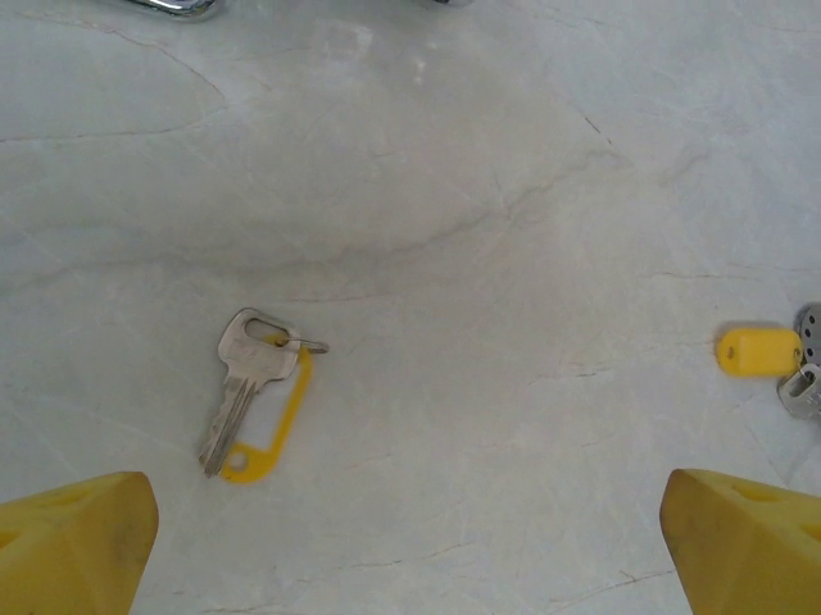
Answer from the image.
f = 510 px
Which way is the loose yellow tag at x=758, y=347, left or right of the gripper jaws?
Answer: Right.
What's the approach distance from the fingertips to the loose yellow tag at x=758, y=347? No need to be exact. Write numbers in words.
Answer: Twelve centimetres.
